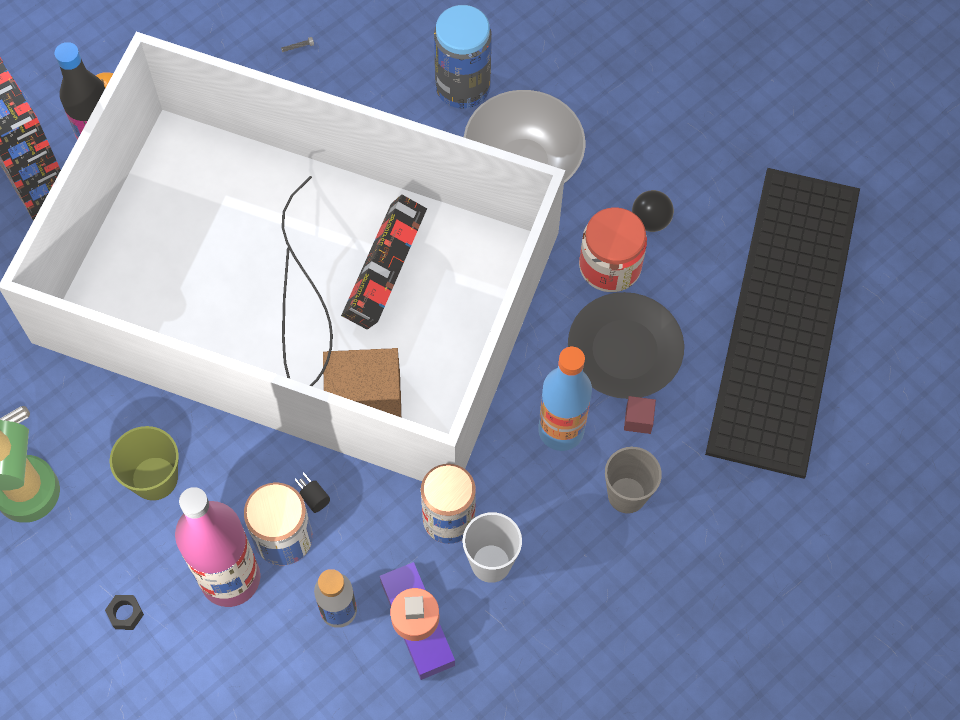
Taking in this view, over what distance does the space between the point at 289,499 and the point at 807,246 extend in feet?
2.576

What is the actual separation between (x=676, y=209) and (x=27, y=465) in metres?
0.926

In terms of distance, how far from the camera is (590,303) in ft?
7.141

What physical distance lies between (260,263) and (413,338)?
9.30 inches

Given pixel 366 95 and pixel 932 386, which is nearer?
pixel 932 386

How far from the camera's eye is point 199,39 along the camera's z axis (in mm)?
2359

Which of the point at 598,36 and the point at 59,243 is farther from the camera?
the point at 598,36

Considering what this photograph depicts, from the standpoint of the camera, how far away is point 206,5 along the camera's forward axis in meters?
2.383

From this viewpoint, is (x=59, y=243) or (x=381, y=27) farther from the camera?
(x=381, y=27)

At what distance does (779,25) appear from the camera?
2.377 m

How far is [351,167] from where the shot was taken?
2.259 metres

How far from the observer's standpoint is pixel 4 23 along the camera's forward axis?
7.768ft

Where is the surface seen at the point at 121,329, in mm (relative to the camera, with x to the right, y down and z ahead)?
(-436, -37, 1990)

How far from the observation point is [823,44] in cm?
236.5

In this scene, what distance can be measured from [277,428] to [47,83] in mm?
635

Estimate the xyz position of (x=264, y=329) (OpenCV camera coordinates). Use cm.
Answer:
(-28.6, -4.1, 217.5)

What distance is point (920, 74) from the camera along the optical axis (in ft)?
7.696
